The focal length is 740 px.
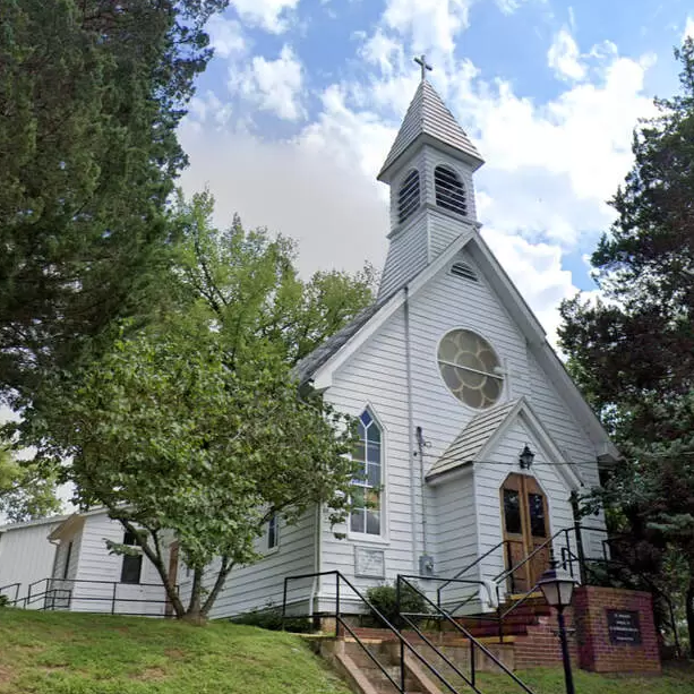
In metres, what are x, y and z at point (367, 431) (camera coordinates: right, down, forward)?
(0.42, 1.73, 15.00)

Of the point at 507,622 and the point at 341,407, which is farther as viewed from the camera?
the point at 341,407

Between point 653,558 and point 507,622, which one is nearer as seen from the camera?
point 507,622

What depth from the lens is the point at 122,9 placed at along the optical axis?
37.4ft

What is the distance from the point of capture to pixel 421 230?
1893cm

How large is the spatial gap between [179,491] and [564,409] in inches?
461

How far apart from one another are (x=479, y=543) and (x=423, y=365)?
167 inches

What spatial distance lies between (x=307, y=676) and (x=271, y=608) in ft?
16.4

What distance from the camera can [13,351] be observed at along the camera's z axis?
10195 millimetres

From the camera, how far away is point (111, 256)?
32.3ft

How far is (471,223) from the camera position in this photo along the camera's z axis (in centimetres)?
1960

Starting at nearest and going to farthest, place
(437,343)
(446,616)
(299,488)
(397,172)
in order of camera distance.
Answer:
(446,616) < (299,488) < (437,343) < (397,172)

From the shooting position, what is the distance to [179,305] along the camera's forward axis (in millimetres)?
13269

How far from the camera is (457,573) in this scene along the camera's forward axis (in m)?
13.9

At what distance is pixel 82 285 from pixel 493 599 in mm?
9001

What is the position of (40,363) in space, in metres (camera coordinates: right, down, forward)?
(-4.20, 0.24, 10.29)

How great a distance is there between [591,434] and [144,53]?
521 inches

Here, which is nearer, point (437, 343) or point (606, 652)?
point (606, 652)

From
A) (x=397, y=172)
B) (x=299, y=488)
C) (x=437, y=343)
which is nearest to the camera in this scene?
(x=299, y=488)

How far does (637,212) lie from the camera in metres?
18.9

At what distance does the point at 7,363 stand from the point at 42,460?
62.4 inches

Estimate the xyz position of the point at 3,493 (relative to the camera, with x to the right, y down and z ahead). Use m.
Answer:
(-17.28, 7.38, 37.80)

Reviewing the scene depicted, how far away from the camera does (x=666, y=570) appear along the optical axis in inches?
616
